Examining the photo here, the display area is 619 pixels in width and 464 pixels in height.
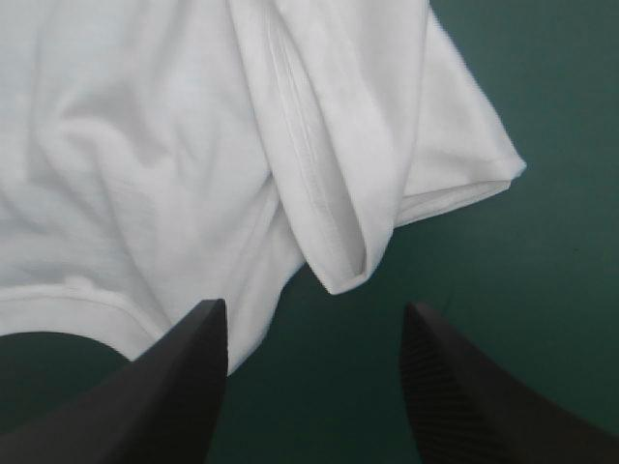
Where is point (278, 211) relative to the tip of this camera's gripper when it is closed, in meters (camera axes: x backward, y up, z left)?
(-0.102, 0.031, 0.016)

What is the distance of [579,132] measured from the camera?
8.40 inches

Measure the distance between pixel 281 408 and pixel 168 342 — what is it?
0.553 ft

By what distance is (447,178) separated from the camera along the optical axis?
21.6cm

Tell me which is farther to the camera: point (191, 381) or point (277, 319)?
point (277, 319)

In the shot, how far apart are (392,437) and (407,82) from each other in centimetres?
17.3

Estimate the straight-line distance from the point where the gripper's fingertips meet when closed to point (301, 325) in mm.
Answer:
120

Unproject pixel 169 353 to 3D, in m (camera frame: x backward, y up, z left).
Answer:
(-0.091, -0.027, 0.026)

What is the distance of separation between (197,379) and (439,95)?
0.552 feet

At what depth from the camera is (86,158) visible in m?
0.240

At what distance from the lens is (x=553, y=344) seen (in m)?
0.225

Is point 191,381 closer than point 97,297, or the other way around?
point 191,381

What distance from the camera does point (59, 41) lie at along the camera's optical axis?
23.5cm

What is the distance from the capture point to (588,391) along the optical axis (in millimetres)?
225

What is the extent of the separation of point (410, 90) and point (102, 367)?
0.210m

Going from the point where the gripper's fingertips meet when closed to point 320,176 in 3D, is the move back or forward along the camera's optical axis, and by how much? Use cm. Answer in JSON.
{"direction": "forward", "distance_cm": 9.9}

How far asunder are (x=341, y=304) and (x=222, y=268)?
0.061m

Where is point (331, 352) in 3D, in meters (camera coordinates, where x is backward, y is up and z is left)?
(-0.239, -0.071, -0.011)

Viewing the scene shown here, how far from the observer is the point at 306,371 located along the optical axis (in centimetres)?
24.2

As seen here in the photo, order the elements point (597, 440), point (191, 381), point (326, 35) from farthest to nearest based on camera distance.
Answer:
point (326, 35), point (191, 381), point (597, 440)

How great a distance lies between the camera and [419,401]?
0.105 meters

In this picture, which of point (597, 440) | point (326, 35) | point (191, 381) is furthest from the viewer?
point (326, 35)

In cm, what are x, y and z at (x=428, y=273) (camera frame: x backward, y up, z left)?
(-22.9, -3.0, -5.8)

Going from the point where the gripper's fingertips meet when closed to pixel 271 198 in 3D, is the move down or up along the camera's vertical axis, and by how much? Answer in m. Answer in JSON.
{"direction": "up", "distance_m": 0.037}

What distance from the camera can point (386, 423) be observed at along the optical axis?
0.240 m

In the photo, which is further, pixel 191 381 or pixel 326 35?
pixel 326 35

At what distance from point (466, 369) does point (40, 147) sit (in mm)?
233
